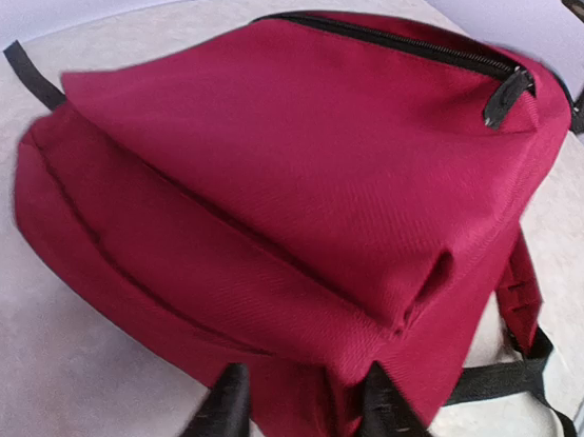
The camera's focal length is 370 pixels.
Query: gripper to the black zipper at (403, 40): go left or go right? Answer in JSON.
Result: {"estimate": "right"}
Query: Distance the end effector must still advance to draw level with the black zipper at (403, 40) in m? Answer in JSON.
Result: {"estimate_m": 0.141}
